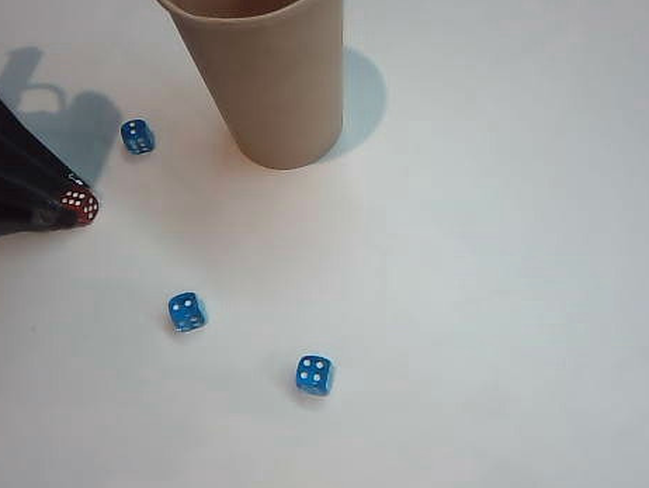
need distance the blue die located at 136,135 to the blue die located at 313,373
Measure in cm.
around 14.7cm
